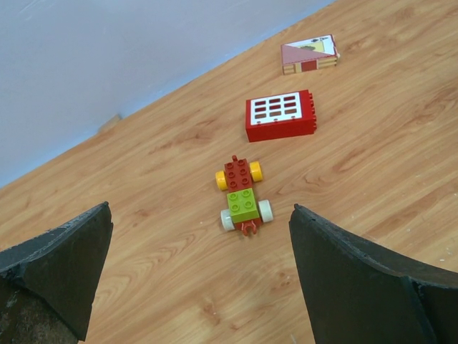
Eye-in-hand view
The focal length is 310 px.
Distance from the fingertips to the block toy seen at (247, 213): 219 mm.
